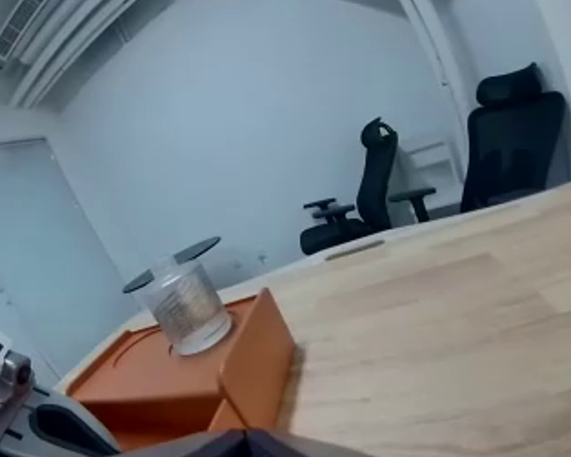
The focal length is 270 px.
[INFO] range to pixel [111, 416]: 0.20 metres.
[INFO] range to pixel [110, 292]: 2.20 metres.
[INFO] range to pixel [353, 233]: 1.65 metres.
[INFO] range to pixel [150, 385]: 0.20 metres.
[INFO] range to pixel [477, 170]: 1.22 metres.
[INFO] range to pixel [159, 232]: 2.34 metres.
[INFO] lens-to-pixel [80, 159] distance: 2.29 metres.
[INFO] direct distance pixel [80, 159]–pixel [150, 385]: 2.92 metres.
